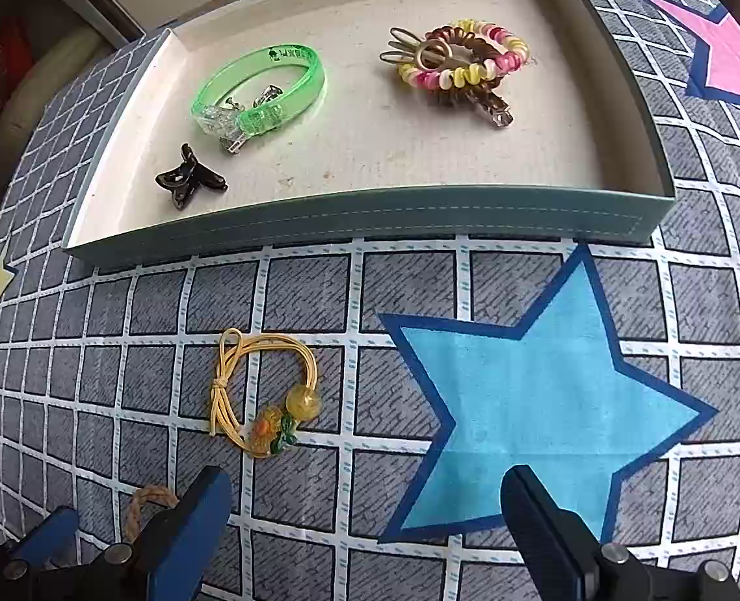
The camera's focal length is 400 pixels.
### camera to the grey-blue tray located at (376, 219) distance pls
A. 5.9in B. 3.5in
A. 5.9in

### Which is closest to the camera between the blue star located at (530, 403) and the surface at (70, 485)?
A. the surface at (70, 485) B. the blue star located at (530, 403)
B. the blue star located at (530, 403)

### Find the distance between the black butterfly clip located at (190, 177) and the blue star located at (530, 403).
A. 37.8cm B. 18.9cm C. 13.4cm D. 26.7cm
B. 18.9cm

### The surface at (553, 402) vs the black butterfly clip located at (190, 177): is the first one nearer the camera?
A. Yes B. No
A. Yes

